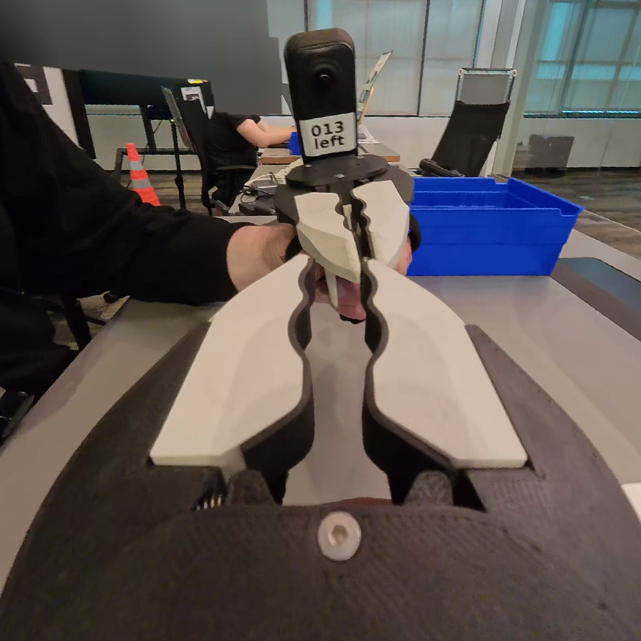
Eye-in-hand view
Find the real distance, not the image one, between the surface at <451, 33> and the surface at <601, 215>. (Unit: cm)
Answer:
302.0
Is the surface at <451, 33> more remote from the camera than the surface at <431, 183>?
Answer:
yep
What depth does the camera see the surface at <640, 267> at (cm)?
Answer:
52.5
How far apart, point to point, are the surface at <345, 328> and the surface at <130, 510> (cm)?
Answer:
34.4
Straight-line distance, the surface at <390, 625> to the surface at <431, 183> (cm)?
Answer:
66.7
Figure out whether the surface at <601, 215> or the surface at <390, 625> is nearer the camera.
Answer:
surface at <390, 625>
